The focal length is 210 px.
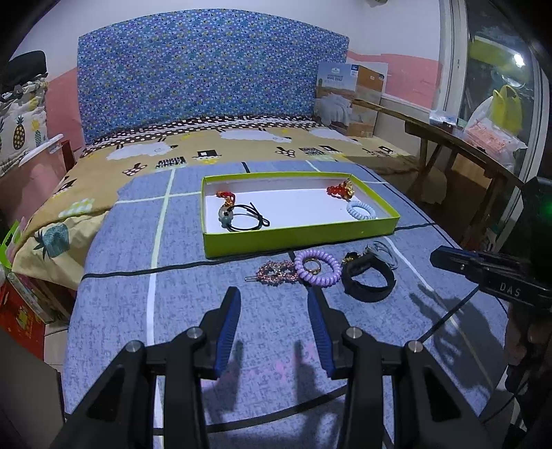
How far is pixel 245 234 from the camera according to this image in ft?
0.720

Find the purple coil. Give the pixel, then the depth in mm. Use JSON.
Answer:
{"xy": [317, 268], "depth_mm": 233}

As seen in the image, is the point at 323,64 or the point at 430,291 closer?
the point at 430,291

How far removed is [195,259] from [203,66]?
135.4 centimetres

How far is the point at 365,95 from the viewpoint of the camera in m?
1.066

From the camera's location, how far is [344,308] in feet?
0.615

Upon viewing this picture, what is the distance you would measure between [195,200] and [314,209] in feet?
0.621

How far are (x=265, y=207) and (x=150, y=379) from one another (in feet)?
0.914

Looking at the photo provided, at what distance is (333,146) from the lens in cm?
93.4

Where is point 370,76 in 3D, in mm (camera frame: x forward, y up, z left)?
(977, 1041, -633)

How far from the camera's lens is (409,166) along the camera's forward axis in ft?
2.698

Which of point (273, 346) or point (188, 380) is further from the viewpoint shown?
point (273, 346)

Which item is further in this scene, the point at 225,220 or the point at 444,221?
the point at 444,221

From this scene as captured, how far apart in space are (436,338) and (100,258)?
402mm

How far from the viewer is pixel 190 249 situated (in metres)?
0.236

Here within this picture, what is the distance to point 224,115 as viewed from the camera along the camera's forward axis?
123.7 centimetres

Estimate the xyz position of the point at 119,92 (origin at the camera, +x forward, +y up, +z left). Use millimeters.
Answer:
(810, 887, 945)

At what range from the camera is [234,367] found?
14.0 cm
